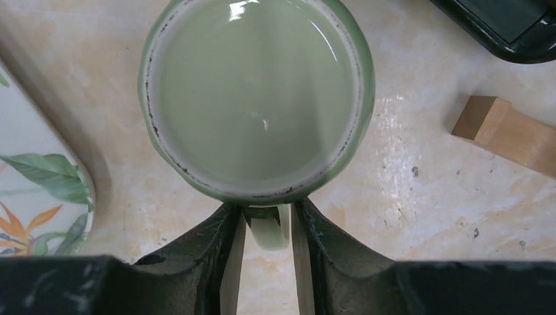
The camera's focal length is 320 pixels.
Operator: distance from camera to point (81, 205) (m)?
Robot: That's 0.206 m.
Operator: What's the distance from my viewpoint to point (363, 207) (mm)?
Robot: Close to 200 mm.
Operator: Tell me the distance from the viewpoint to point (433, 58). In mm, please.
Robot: Looks like 180 mm.
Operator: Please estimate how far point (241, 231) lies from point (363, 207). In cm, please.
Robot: Roughly 10.2 cm.
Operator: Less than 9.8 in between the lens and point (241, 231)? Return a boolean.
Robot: true
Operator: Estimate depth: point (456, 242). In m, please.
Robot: Maybe 0.202 m.
